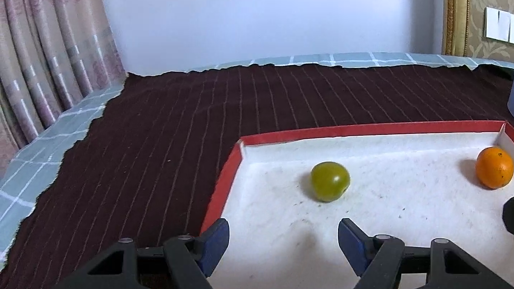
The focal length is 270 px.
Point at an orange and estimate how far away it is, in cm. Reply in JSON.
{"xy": [494, 164], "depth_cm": 19.5}
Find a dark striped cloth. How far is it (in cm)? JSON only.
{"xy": [140, 177], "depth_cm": 29.3}
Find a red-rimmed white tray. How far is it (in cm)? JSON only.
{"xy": [415, 188], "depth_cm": 22.8}
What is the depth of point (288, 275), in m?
0.182
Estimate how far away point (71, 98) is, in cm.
72.5
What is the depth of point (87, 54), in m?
0.823
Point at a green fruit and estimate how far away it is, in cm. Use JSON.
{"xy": [329, 177], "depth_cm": 22.0}
